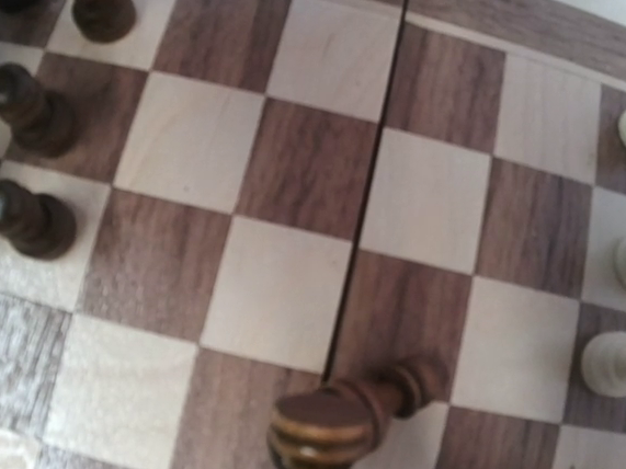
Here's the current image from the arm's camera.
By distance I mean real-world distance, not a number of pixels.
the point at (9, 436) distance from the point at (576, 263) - 14 centimeters
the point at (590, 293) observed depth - 13 centimeters
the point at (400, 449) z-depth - 12 centimeters
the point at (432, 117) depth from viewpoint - 14 centimeters
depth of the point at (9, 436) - 11 centimeters
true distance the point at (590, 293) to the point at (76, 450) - 13 centimeters
